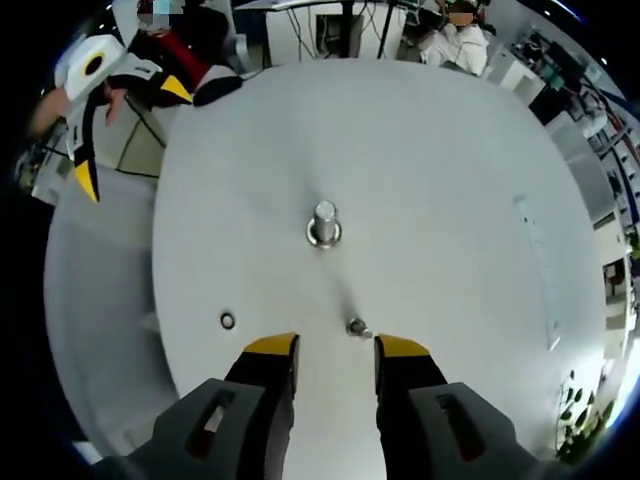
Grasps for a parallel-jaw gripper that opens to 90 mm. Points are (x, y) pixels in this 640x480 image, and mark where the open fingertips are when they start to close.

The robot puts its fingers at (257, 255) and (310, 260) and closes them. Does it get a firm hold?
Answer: No

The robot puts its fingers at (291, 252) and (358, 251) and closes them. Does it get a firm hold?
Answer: No

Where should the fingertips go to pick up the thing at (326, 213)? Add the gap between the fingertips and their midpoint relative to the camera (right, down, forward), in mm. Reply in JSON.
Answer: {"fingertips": [[302, 223], [346, 228]], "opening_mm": 41, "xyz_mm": [-2, -18, 195]}

